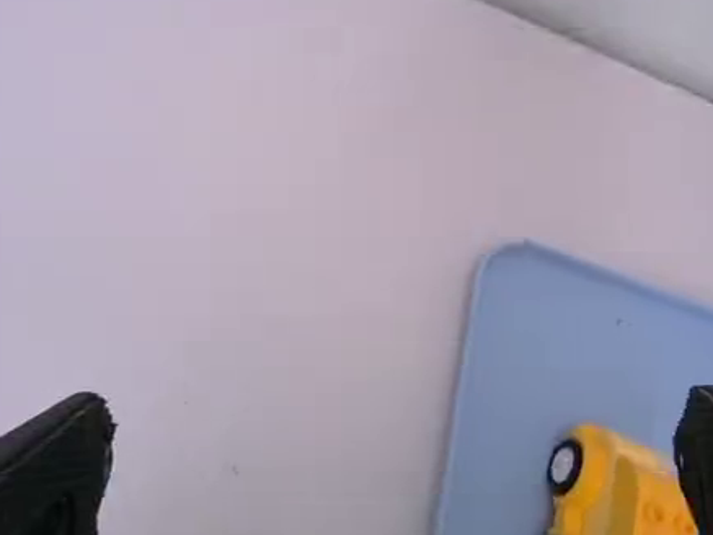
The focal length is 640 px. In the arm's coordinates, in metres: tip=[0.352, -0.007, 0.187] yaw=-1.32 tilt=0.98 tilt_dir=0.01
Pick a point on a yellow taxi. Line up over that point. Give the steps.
Yellow taxi: at (614, 511)
Spot straight below the gripper: (232, 493)
Gap right in the picture ≈ 0.165 m
Gap up in the picture ≈ -0.007 m
Picture right, in the arm's axes = (cos(yaw), sin(yaw)) = (cos(-1.32), sin(-1.32)) = (0.248, -0.969)
Picture up, in the arm's axes = (-sin(yaw), cos(yaw)) = (0.969, 0.248)
Move = gap right × picture right + gap up × picture up = 0.165 × (0.248, -0.969) + (-0.007) × (0.969, 0.248) = (0.034, -0.162) m
Target = tip + move = (0.352, -0.007) + (0.034, -0.162) = (0.386, -0.169) m
Distance to move = √(0.034² + (-0.162)²) = 0.166 m
Lined up before moving (within 0.02 m)? 0.166 ≥ 0.02, so no
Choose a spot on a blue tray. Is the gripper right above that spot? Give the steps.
Blue tray: at (524, 340)
Spot straight below the gripper: (232, 493)
Gap right in the picture ≈ 0.154 m
Gap up in the picture ≈ 0.081 m
Picture right, in the arm's axes = (cos(yaw), sin(yaw)) = (cos(-1.32), sin(-1.32)) = (0.248, -0.969)
Picture up, in the arm's axes = (-sin(yaw), cos(yaw)) = (0.969, 0.248)
Move = gap right × picture right + gap up × picture up = 0.154 × (0.248, -0.969) + 0.081 × (0.969, 0.248) = (0.117, -0.129) m
Target = tip + move = (0.352, -0.007) + (0.117, -0.129) = (0.469, -0.136) m
Distance to move = √(0.117² + (-0.129)²) = 0.174 m
Lined up (within 0.02 m)? 0.174 ≥ 0.02, so no
